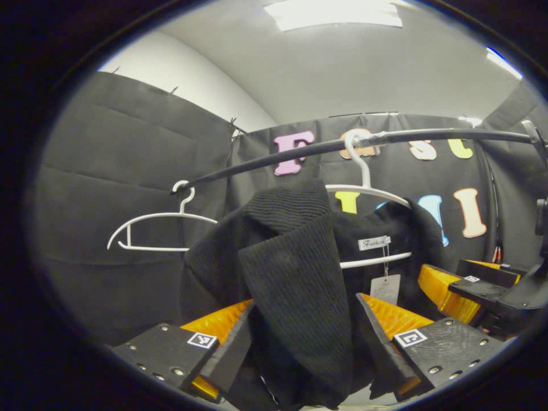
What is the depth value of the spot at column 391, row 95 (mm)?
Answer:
around 1762 mm
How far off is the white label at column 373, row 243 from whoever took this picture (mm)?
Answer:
around 240 mm
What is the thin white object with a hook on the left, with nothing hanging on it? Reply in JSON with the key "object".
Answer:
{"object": "clothes hanger"}
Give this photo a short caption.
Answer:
Robot grippers at a clothes rail
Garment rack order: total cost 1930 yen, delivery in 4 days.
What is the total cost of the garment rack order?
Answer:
1930 yen
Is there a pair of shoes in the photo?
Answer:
No, there are no shoes in the photo.
